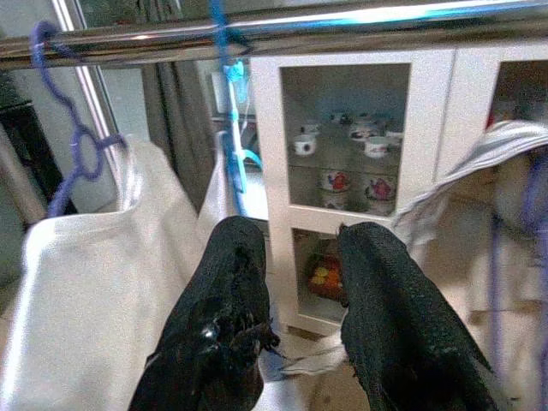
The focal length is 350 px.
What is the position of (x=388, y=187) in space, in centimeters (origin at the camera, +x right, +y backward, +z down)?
(26.5, -81.4, -3.2)

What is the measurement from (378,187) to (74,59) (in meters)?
0.711

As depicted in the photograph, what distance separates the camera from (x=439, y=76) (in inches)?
22.24

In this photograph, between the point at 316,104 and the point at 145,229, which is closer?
the point at 145,229

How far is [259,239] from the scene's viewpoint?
0.294ft

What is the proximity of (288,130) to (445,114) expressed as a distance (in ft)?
1.050

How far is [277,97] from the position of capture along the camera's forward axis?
2.349 ft

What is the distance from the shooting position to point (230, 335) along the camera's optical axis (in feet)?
0.207

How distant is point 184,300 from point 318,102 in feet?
2.608

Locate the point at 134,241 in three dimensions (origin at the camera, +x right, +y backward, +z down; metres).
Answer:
(-0.126, -0.309, 0.036)

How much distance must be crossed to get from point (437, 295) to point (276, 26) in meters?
0.144

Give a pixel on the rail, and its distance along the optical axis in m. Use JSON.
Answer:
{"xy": [257, 29], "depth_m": 0.168}

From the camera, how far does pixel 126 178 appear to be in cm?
32.1

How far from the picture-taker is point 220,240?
0.263 feet

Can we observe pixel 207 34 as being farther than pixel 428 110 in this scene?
No

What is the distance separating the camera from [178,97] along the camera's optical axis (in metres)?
1.095

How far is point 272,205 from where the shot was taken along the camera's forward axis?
2.794 ft

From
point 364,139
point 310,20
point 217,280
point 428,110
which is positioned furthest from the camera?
point 364,139
